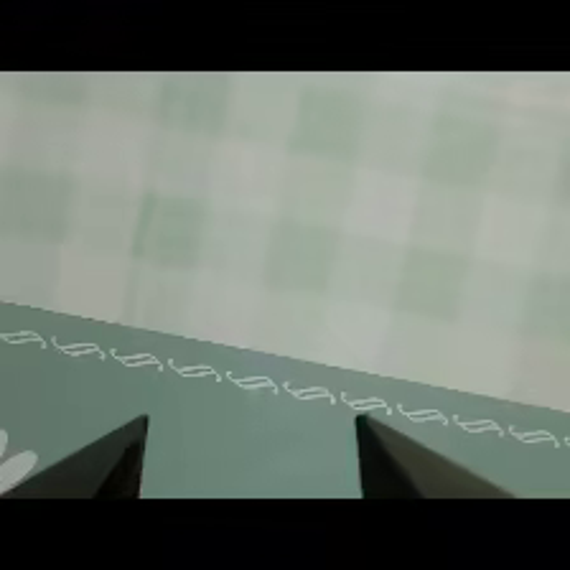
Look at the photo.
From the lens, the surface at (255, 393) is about 36.9 cm away.
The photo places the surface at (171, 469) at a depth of 37.0 cm.
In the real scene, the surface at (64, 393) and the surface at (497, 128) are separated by 31.5 cm, point to point.
